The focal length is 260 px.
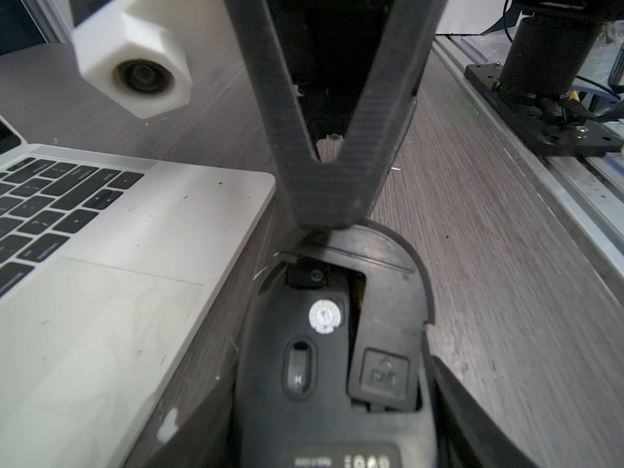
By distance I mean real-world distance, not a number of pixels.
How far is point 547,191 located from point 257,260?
20.2 centimetres

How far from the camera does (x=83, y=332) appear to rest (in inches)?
4.70

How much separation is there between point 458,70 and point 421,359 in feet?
1.358

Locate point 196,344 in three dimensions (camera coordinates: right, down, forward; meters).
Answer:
(-0.048, 0.043, 0.116)

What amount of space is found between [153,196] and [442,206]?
19.0cm

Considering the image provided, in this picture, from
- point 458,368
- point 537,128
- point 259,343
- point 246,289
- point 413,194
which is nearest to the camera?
point 259,343

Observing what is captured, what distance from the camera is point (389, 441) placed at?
0.064 meters

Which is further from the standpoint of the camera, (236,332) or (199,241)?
(199,241)

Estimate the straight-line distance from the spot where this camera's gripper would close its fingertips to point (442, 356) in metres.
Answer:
0.048

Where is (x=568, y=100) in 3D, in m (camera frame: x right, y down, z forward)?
(0.252, -0.123, 0.233)

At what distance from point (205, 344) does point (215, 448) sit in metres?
0.051

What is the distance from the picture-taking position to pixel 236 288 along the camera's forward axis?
133 millimetres

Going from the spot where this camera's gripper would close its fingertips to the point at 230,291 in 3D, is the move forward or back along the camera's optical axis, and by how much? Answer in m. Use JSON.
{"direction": "forward", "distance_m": 0.036}

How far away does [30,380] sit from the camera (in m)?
0.108

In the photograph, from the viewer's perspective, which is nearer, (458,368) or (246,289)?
(458,368)

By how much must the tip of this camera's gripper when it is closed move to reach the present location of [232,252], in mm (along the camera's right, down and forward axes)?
(-50, -38, 47)

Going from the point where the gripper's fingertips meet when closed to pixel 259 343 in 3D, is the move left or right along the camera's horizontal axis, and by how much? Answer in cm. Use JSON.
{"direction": "left", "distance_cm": 2.2}

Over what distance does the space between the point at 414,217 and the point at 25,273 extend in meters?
0.210

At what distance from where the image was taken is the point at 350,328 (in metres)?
0.077

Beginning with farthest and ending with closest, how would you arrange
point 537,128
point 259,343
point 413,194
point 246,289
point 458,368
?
point 537,128 > point 413,194 > point 246,289 > point 458,368 > point 259,343

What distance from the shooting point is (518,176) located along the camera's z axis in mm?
185

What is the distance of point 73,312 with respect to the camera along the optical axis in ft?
0.414

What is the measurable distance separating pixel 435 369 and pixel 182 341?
9.8cm

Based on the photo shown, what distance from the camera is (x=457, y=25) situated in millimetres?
466

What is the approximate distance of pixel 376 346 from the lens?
72mm

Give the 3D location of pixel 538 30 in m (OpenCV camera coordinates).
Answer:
(0.200, -0.169, 0.211)
